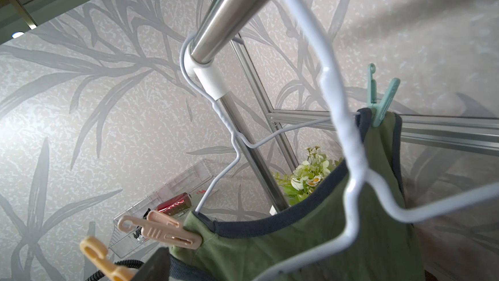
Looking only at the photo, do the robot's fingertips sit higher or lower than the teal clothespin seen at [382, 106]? lower
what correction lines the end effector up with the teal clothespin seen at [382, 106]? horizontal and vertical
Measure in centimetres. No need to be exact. 18 to the right, then 2 up
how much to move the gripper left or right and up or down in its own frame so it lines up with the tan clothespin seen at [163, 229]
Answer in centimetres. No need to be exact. 7 to the left, then 5 down
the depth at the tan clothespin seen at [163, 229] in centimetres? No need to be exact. 18
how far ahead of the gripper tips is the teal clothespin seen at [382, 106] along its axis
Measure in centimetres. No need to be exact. 17
